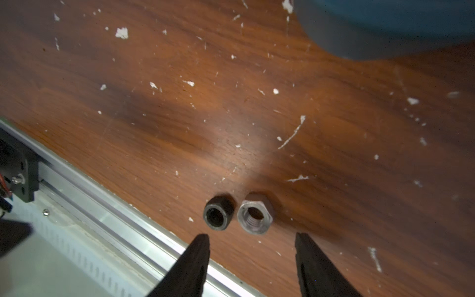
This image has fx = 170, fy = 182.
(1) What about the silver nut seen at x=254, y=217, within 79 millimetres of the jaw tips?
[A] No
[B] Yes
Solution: [B]
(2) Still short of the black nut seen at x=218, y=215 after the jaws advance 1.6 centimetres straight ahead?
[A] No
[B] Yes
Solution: [B]
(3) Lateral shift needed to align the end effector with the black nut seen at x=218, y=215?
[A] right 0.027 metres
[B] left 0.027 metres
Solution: [B]
